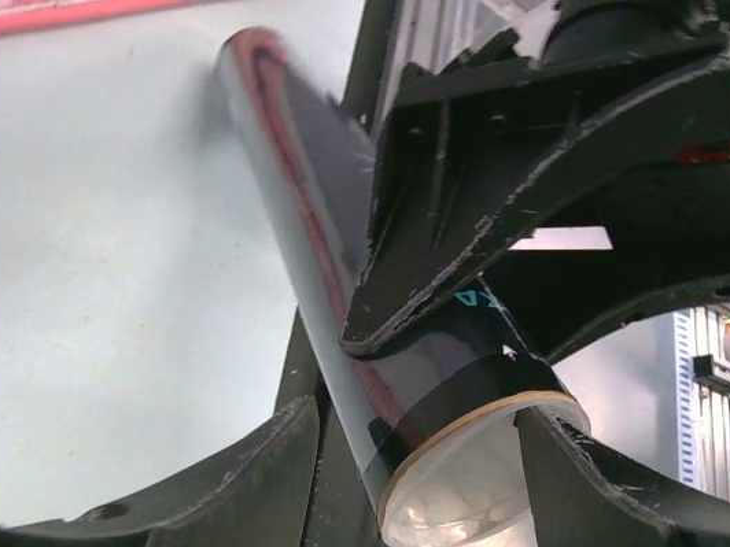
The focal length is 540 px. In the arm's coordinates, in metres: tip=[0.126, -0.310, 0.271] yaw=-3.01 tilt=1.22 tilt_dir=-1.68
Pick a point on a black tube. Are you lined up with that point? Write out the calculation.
Black tube: pixel (426, 410)
Where the gripper would land if lowered straight down: (416, 396)
Offset right in the image ~ -0.004 m
Offset up in the image ~ -0.006 m
Image right, in the arm's axes = (cos(yaw), sin(yaw)) = (cos(-3.01), sin(-3.01)) = (-0.991, -0.131)
Image up, in the arm's axes = (-sin(yaw), cos(yaw)) = (0.131, -0.991)
Move = offset right * image right + offset up * image up = -0.004 * (-0.991, -0.131) + (-0.006) * (0.131, -0.991) = (0.003, 0.006) m
New position = tip + move = (0.126, -0.310) + (0.003, 0.006) = (0.129, -0.304) m
Length of the move = sqrt(0.003**2 + 0.006**2) = 0.007 m
Lined up (within 0.02 m)? 0.007 < 0.02, so yes
